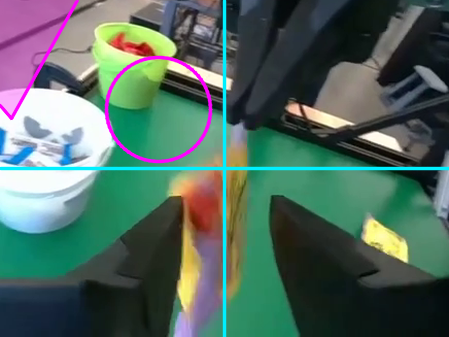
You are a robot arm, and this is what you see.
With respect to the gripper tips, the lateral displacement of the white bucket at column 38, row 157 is 8.0 inches to the left.
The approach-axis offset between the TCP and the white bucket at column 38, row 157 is 10.7 inches.
